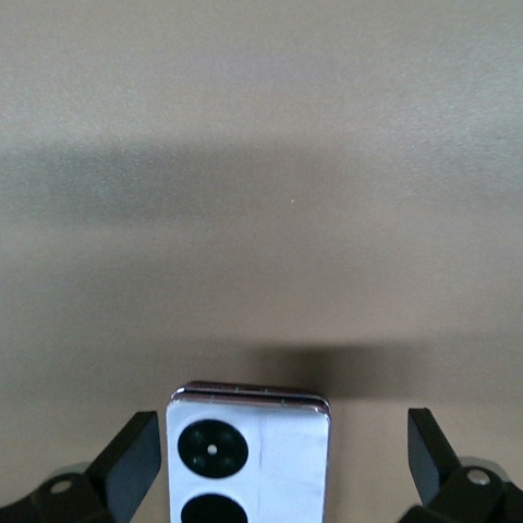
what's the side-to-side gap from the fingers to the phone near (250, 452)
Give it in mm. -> left: 16
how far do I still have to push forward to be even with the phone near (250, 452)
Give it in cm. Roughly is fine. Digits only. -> 2
